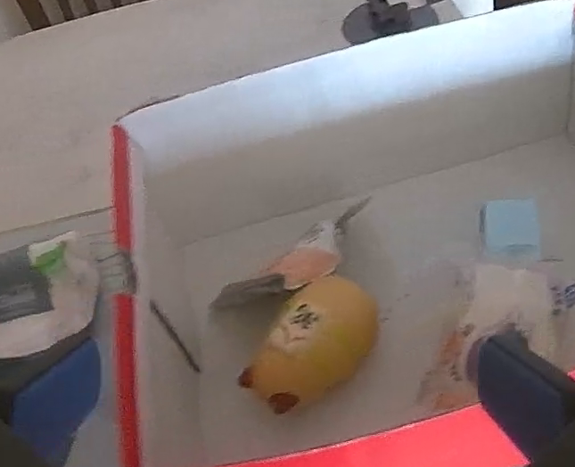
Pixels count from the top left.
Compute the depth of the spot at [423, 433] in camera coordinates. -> About 9.1 inches.
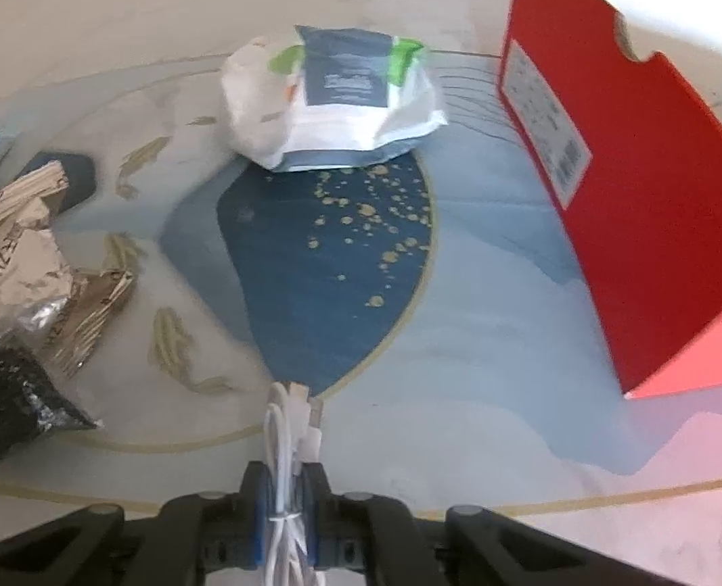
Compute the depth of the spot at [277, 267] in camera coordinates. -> About 8.7 inches.
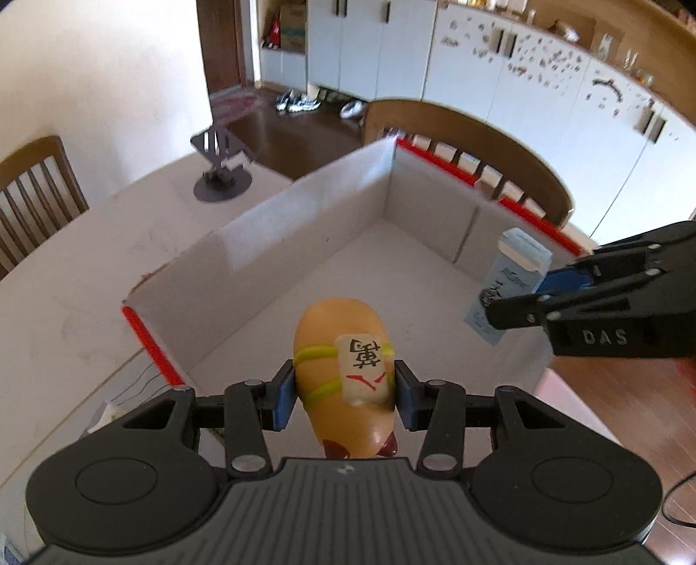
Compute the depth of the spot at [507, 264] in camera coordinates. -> About 6.9 inches.
